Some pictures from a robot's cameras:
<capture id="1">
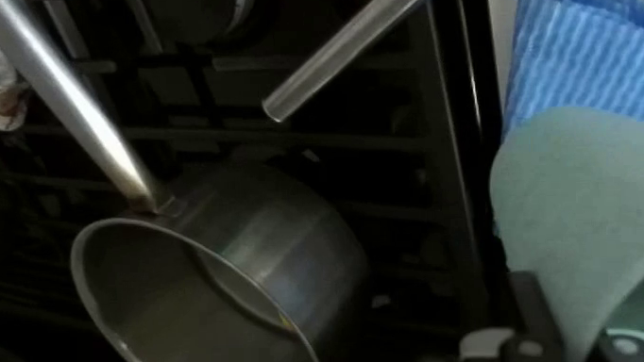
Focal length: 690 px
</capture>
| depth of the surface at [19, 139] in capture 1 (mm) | 656 |
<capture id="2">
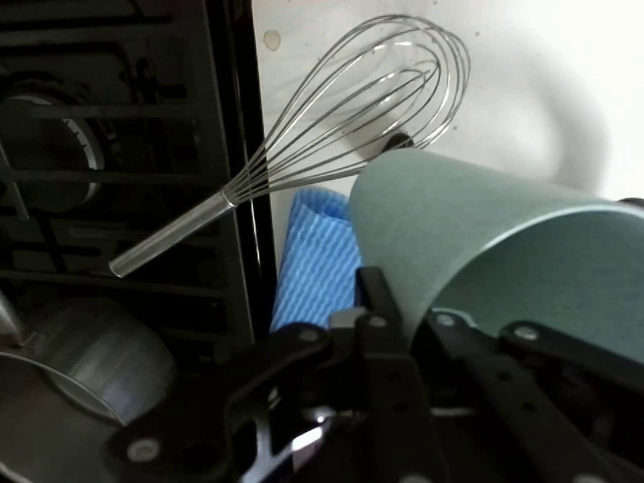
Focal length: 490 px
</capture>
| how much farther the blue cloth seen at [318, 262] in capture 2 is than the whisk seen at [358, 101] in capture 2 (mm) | 64 |
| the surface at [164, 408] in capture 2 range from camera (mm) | 93 |
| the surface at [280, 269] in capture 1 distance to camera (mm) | 420 |
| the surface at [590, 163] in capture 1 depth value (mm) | 167 |
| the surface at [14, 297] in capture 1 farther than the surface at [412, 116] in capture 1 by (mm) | 471 |
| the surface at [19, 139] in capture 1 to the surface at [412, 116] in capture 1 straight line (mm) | 403 |
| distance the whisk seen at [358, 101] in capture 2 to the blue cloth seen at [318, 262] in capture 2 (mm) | 134 |
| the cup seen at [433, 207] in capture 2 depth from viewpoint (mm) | 160 |
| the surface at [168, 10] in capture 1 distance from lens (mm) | 466 |
